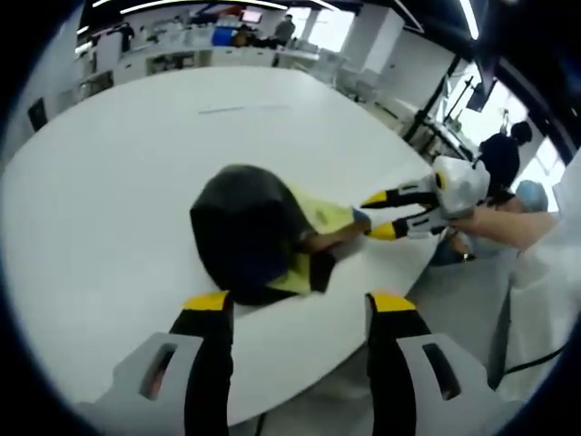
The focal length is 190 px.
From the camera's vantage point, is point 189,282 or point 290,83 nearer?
point 189,282

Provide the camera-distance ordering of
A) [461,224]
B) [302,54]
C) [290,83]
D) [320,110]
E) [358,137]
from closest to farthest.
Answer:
[461,224]
[358,137]
[320,110]
[290,83]
[302,54]

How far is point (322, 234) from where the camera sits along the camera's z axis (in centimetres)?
22.3

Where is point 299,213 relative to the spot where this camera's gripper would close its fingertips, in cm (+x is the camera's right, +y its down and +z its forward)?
(0.3, -5.0, 6.3)

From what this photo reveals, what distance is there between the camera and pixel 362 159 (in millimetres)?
460

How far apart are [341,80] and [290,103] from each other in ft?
10.374

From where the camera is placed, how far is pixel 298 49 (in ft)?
9.836

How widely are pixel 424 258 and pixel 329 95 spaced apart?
78.1cm

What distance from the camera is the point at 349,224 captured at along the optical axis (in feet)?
0.854

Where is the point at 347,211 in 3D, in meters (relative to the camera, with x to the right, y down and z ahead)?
(0.072, -0.003, 0.279)

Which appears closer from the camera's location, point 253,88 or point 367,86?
point 253,88

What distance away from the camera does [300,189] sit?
32.1cm

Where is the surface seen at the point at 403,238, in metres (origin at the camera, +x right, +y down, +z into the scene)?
(0.202, 0.048, 0.330)

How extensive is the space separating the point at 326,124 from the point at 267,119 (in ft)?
0.599

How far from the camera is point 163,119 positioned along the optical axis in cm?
35.0

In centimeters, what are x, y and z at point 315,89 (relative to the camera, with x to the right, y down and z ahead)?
(8.1, -58.6, 77.6)

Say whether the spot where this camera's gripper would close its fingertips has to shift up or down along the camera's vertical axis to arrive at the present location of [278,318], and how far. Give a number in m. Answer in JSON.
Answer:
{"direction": "down", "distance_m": 0.067}

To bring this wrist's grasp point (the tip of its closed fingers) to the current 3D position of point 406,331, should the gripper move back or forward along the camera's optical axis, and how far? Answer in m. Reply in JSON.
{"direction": "back", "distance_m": 0.062}

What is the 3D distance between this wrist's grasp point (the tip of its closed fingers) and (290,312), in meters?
0.100

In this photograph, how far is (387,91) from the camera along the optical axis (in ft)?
12.626

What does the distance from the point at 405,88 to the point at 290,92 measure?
4.626 m

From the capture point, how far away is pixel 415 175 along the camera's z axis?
1.702 feet

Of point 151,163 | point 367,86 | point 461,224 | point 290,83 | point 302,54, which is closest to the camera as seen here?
point 461,224

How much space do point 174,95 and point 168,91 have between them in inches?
2.90

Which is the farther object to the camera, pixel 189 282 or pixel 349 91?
pixel 349 91

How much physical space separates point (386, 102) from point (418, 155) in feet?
15.210

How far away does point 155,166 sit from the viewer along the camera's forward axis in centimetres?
26.4
